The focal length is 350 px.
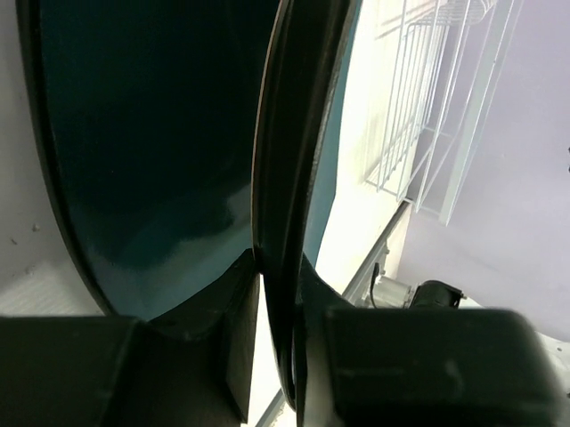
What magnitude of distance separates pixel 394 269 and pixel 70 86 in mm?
926

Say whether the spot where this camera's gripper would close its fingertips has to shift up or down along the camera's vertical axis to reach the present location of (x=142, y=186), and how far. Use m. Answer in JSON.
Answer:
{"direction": "up", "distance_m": 0.030}

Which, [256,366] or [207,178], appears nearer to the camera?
[207,178]

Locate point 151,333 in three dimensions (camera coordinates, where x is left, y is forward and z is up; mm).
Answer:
(16, 41, -13)

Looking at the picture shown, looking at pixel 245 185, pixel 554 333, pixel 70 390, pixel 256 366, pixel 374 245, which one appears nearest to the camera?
pixel 70 390

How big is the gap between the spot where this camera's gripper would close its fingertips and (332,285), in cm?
36.6

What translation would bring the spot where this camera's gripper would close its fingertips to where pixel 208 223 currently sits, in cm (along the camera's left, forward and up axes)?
(3.8, 4.7, 1.3)

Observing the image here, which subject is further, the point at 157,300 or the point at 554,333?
the point at 554,333

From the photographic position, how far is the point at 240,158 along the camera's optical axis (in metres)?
0.201

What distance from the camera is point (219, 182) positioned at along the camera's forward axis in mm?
193

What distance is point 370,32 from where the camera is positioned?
13.33 inches

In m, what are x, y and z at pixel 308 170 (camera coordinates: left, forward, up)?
(-0.005, 0.085, 0.012)

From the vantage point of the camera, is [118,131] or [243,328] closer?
[243,328]

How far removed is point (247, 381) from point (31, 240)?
0.094 meters

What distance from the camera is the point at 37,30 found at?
0.103 meters

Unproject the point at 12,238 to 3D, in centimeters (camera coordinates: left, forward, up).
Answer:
(9.6, 12.0, -0.7)

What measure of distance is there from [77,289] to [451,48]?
2.445ft

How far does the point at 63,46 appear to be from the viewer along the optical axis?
108 mm

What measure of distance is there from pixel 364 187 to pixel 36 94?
0.423m

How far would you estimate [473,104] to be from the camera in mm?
347

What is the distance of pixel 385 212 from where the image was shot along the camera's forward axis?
0.663 m

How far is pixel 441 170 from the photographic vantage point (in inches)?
31.40

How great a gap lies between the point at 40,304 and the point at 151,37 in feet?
0.373

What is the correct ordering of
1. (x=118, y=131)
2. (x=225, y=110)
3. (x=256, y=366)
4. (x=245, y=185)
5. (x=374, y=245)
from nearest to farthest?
(x=118, y=131), (x=225, y=110), (x=245, y=185), (x=256, y=366), (x=374, y=245)

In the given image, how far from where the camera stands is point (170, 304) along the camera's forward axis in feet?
0.606

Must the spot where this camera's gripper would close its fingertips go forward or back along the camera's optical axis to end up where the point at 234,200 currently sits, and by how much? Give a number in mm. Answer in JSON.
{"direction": "forward", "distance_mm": 60}

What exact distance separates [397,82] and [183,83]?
38.8 centimetres
